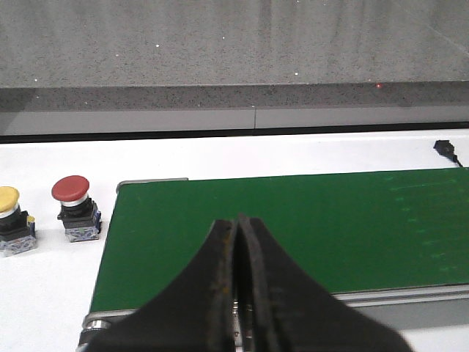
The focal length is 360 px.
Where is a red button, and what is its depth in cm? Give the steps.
Position in the image: (70, 188)
Edges: (52, 188), (88, 188)
Apparent size = 88 − 52 = 36 px
Real size ≈ 3.8 cm
Depth = focal length × real size / apparent size = 360 × 3.8 / 36 = 38.0 cm
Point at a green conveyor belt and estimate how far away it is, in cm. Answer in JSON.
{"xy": [363, 231], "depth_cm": 35.1}
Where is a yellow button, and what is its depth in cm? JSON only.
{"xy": [9, 193], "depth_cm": 38.3}
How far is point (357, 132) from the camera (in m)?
0.61
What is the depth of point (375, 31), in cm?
71.1
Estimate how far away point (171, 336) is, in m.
0.06
